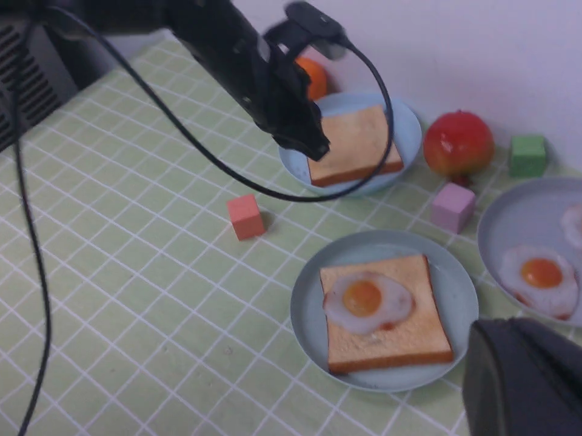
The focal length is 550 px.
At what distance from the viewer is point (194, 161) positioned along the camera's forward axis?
2.518 ft

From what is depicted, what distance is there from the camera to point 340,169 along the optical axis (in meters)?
0.681

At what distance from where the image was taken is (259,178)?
0.724 m

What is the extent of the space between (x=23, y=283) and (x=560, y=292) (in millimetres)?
604

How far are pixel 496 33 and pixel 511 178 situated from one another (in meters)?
0.166

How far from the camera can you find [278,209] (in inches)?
26.95

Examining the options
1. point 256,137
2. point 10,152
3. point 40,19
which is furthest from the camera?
point 10,152

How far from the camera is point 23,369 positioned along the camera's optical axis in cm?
58.9

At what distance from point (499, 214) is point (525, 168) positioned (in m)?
0.073

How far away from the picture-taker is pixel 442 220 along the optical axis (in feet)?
2.012

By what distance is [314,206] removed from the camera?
677 mm

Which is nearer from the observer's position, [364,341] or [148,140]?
[364,341]

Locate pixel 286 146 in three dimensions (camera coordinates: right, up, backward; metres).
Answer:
(-0.005, 0.073, -0.563)

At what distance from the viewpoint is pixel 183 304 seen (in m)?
0.613

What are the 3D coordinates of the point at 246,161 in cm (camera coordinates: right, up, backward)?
(-6.1, 7.7, -75.0)

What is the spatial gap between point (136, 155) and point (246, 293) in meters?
0.312

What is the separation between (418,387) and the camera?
499 millimetres

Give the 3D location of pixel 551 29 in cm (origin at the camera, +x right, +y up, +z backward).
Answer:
(25.8, 18.7, -55.2)

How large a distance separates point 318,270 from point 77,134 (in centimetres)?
47.8

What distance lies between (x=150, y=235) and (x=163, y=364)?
0.185 m

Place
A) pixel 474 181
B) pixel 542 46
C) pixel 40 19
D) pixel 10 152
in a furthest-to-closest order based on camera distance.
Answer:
pixel 10 152, pixel 474 181, pixel 542 46, pixel 40 19

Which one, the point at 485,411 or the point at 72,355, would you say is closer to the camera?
the point at 485,411

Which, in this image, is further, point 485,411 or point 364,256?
point 364,256
